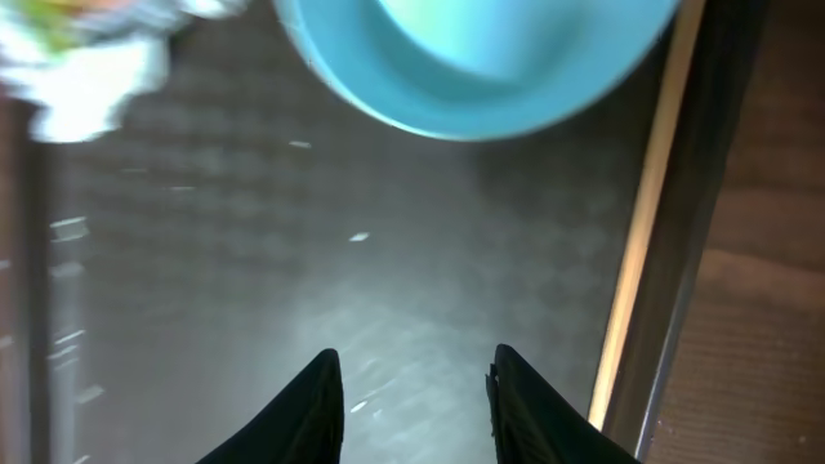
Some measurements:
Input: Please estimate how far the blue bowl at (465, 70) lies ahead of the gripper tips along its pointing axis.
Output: 106 millimeters
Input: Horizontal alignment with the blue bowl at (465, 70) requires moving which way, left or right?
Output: right
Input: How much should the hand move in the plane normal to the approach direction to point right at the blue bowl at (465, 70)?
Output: 22 millimeters right, 60 millimeters up
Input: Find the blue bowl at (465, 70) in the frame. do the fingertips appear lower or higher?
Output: lower
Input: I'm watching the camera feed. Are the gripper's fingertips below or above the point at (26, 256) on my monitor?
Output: below
